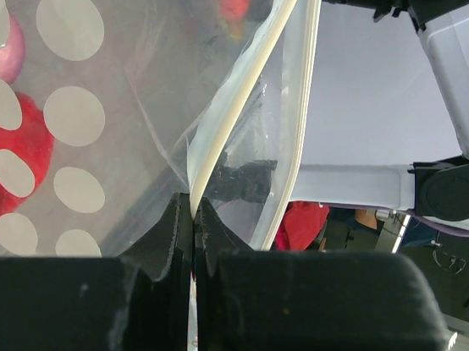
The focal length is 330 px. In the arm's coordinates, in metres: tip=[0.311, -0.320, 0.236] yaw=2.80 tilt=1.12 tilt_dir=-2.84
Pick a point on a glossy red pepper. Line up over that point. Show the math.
Glossy red pepper: pixel (30, 142)
Where the gripper would land: (43, 160)
Offset right in the picture ≈ -0.004 m
Offset up in the picture ≈ 0.011 m
Picture right, in the arm's axes = (cos(yaw), sin(yaw)) = (cos(2.80), sin(2.80)) = (-0.942, 0.335)
Picture up, in the arm's axes = (-sin(yaw), cos(yaw)) = (-0.335, -0.942)
Move = offset right * picture right + offset up * picture up = -0.004 * (-0.942, 0.335) + 0.011 * (-0.335, -0.942) = (0.000, -0.012) m
New position = tip + move = (0.311, -0.320) + (0.000, -0.012) = (0.311, -0.332) m
Length of the move = sqrt(0.000^2 + (-0.012)^2) = 0.012 m
Lined up to begin with (within 0.02 m)? 0.012 < 0.02, so yes
